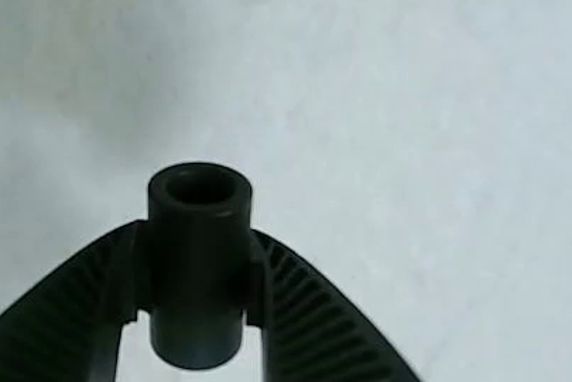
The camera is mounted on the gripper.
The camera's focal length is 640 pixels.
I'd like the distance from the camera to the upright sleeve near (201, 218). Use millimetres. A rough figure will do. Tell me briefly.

It's roughly 111 mm from the lens.

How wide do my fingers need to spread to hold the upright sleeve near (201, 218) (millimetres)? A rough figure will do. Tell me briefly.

roughly 20 mm

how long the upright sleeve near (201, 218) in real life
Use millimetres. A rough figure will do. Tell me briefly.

around 42 mm

